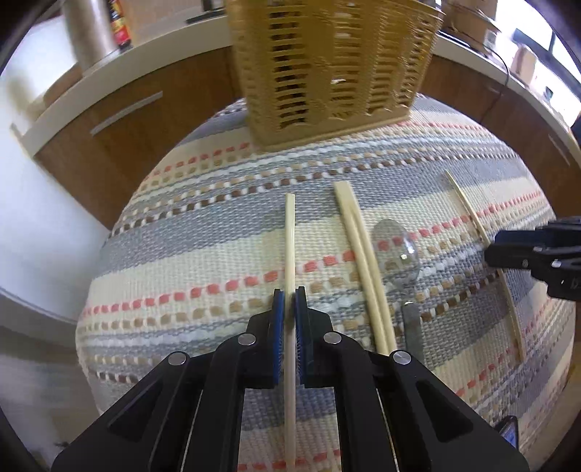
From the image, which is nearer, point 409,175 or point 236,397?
point 236,397

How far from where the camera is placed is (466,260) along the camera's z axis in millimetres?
133

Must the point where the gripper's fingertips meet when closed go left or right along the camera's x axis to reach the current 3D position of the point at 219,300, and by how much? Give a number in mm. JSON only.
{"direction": "left", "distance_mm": 44}

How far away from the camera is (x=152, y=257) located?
14.4 cm

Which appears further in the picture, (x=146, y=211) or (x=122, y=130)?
(x=122, y=130)

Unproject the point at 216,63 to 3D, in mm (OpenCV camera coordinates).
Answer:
(-105, -251, 229)

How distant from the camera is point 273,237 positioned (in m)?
0.15

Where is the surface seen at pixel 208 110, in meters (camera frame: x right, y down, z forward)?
(-0.132, -0.209, 0.298)

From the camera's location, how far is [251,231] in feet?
0.49

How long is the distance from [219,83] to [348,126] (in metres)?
0.22

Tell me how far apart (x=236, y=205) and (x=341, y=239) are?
0.08m

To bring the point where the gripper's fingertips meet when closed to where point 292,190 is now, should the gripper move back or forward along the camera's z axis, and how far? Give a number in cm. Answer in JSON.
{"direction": "forward", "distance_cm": 3.2}

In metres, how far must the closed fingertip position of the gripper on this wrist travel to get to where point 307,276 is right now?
0.02

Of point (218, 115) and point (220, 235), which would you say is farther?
point (218, 115)

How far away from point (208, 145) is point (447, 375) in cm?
27.4

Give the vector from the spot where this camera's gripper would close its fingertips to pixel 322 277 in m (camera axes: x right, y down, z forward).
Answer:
(0.020, -0.012, 0.004)

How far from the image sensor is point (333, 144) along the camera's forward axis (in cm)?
18.4

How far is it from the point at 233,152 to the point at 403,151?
0.516ft

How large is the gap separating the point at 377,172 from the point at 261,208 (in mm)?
98

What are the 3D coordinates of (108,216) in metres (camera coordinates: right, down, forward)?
(-0.424, -0.057, 0.390)

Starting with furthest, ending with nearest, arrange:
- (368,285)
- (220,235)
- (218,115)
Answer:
(218,115)
(220,235)
(368,285)

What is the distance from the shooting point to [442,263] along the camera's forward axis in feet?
0.44

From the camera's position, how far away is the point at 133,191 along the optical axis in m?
0.37

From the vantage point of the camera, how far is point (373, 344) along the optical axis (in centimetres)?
11.6

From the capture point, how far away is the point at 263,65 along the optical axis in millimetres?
111

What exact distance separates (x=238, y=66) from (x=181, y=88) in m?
0.19

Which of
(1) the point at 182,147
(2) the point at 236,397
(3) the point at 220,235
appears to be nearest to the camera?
(2) the point at 236,397
